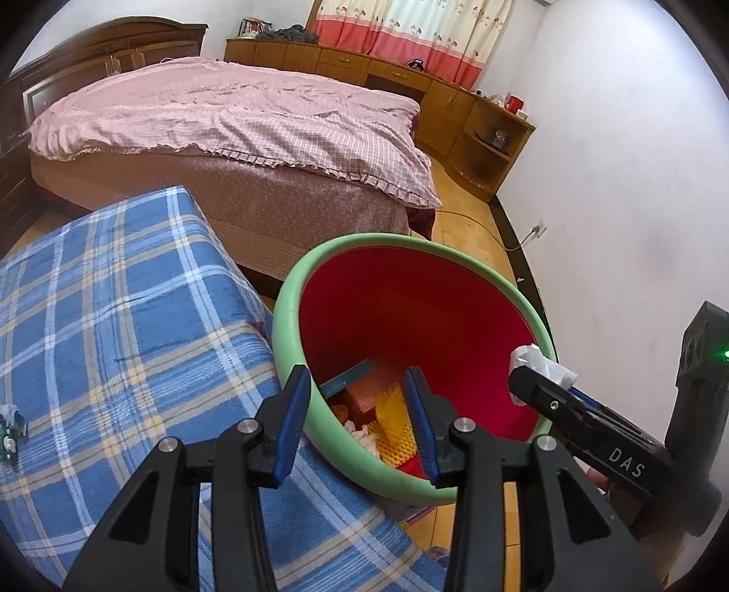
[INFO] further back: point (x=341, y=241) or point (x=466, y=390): point (x=466, y=390)
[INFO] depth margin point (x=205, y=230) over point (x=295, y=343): 0.095 m
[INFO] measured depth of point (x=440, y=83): 1.963 m
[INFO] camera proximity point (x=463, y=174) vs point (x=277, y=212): point (x=277, y=212)
